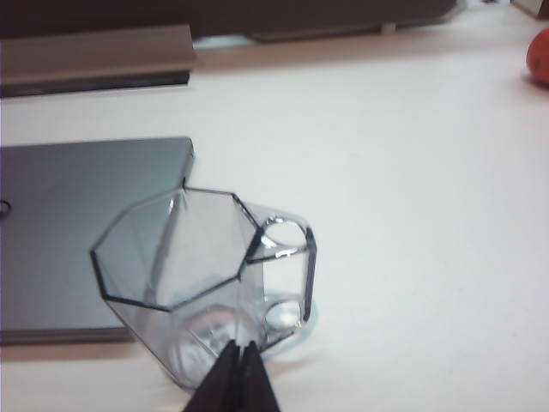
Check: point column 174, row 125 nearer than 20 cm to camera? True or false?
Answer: false
